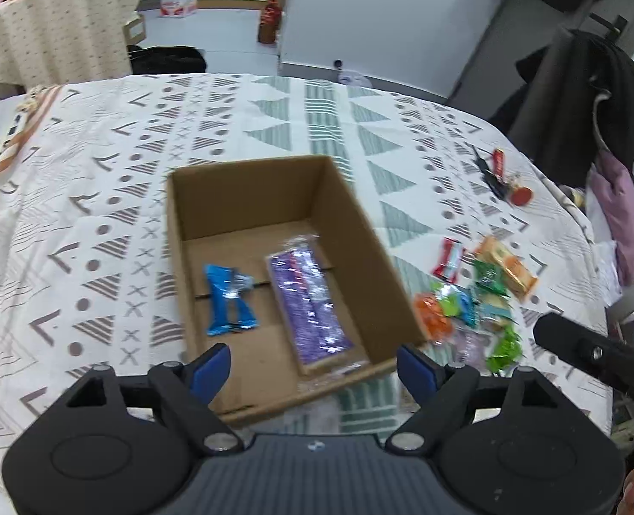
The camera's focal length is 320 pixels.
1. What is the depth value of the red pack at (448, 261)?
Options: 14.7 inches | 9.5 inches | 6.1 inches
14.7 inches
2. Can you tell me whether the blue pack at (228, 299) or the light green pack at (504, 350) is closer to the camera?
Options: the light green pack | the blue pack
the blue pack
3. How far apart are the spot at (249, 302) and the long purple pack at (309, 308) in real space, point to point?
Options: 2.4 inches | 4.8 inches
2.4 inches
4. need distance the light green pack at (504, 350) to the table at (104, 167)
Options: 83.1 inches | 53.6 inches | 22.2 inches | 34.5 inches
22.2 inches
5. How far apart are the spot at (518, 265) and the red tag at (500, 162) in real space, point to point?
Options: 9.8 inches | 4.6 inches | 21.0 inches | 45.0 inches
9.8 inches
6. Find the depth of the table at (104, 167).
Options: 14.2 inches | 7.5 inches
14.2 inches
7. From where the camera sits, does the orange pack at (434, 316) lie nearer than the brown box at (361, 226)?
Options: Yes | No
No
8. What's farther from the viewpoint: the long purple pack at (309, 308) or the red tag at (500, 162)?
Options: the red tag | the long purple pack
the red tag
